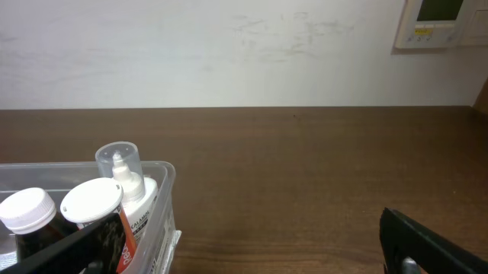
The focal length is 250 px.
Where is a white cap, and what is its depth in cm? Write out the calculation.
Pixel: (27, 208)
Edges: (17, 191), (36, 229)
Apparent size = √((36 − 17)² + (229 − 191)²) = 42 px
True size ≈ 3.3 cm
Distance from the camera = focal length × true size ÷ apparent size = 250 × 3.3 ÷ 42 = 19.6 cm
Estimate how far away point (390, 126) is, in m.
0.53
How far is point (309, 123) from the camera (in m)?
0.55
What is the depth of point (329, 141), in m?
0.48
